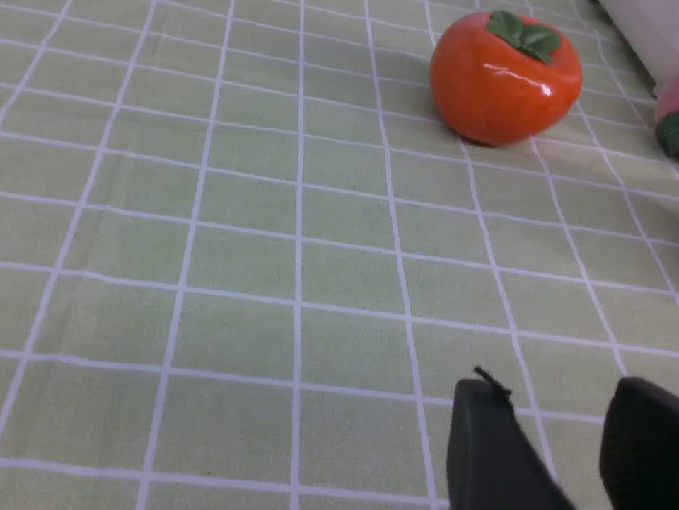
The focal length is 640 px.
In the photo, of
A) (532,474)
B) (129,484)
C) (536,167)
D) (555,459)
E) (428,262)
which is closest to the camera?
(532,474)

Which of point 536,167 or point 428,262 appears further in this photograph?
point 536,167

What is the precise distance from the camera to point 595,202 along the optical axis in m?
0.385

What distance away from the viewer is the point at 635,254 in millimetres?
357

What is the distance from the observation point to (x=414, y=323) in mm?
273

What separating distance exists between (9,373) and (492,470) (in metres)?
0.175

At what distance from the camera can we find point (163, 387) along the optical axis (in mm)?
218

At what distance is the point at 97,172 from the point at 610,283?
0.256 m

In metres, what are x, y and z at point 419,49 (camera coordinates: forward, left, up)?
(0.482, -0.059, 0.153)

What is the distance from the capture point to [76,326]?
0.226 m

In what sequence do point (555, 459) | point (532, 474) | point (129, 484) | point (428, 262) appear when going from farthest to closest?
point (428, 262) > point (555, 459) > point (129, 484) > point (532, 474)

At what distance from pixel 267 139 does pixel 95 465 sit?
0.201 meters

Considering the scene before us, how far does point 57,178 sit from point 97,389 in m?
0.112

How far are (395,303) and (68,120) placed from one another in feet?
0.598

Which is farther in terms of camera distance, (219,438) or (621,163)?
(621,163)

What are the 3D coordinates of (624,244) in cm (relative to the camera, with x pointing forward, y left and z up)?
(36.1, -15.6, 0.6)

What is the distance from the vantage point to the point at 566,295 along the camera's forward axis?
0.316m

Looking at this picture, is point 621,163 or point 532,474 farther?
point 621,163

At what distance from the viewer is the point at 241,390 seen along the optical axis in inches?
8.87

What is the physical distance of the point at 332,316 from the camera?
263 millimetres

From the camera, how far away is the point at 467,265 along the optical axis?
0.312 m

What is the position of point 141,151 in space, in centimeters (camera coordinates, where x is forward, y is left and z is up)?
(30.7, 9.6, 5.0)

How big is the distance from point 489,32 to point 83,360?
26.0 centimetres
